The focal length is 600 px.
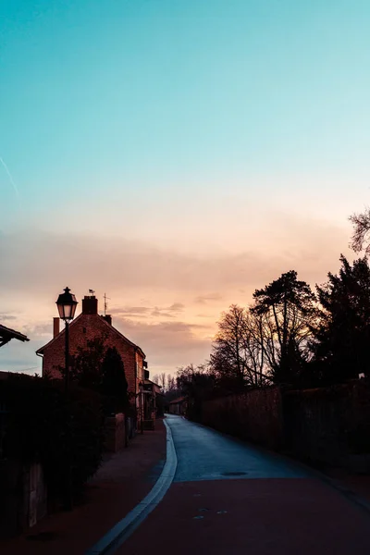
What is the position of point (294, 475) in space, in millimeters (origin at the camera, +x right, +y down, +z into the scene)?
(2753, 4983, 15055)

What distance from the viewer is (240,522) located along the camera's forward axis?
30.0 ft

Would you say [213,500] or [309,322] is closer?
[213,500]

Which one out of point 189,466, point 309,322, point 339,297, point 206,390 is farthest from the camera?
point 206,390

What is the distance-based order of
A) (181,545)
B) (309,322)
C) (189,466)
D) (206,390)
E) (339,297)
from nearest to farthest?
(181,545), (189,466), (339,297), (309,322), (206,390)

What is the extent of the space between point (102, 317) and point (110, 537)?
47115 mm

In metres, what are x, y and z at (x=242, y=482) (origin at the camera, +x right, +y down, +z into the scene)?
(1.33, 4.73, 13.83)

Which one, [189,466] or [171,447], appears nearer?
[189,466]

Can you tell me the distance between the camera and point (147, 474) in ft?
53.5

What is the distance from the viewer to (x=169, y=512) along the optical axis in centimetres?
1025

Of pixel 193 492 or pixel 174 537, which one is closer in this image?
pixel 174 537

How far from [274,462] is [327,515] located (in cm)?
952

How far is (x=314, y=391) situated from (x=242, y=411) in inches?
521

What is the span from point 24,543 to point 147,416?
59554mm

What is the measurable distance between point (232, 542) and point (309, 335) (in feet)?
118

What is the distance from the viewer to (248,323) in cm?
5484

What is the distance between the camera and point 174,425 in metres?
58.5

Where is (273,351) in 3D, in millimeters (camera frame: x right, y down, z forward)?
(7769, 6548, 52719)

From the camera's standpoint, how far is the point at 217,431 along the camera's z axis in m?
41.7

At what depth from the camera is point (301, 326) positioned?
162ft

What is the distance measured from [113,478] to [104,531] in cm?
686

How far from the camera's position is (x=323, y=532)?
8.29 m

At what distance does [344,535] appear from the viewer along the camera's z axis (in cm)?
807
